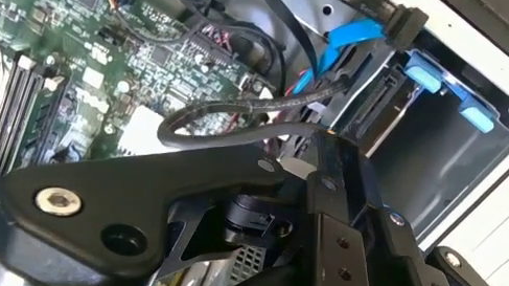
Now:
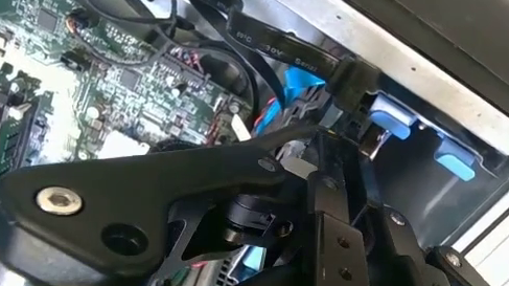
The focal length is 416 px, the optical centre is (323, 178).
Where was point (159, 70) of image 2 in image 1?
[189, 48]
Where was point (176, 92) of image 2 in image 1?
[204, 69]
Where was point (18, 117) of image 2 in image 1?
[52, 89]
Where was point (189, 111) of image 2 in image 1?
[214, 89]
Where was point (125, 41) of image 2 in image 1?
[160, 19]
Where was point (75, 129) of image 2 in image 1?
[104, 103]
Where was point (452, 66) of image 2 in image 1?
[481, 24]
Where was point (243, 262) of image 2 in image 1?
hidden
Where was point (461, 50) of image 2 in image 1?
[490, 10]
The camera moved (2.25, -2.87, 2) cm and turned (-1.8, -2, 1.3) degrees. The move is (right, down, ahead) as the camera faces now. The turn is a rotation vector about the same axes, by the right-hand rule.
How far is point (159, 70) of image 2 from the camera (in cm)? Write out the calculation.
Match in image 1: (189, 48)
Lens distortion: small
Without the rotation = (189, 48) rotated by (1.8, 2, -1.3) degrees = (201, 38)
Shift in x = 201 - 159 = 42 px
Pixels from centre = 201 - 323 = -122 px
Depth = (focal length × move right - pixels from centre × move ahead) / shift = (416 × 2.25 - (-122) × 2) / 42 = (936 - (-244)) / 42 = 1180 / 42 = 28.1 cm
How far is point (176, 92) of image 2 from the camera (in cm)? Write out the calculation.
Match in image 1: (204, 69)
Lens distortion: small
Without the rotation = (204, 69) rotated by (1.8, 2, -1.3) degrees = (216, 59)
Shift in x = 216 - 176 = 40 px
Pixels from centre = 216 - 323 = -107 px
Depth = (focal length × move right - pixels from centre × move ahead) / shift = (416 × 2.25 - (-107) × 2) / 40 = (936 - (-214)) / 40 = 1150 / 40 = 28.8 cm
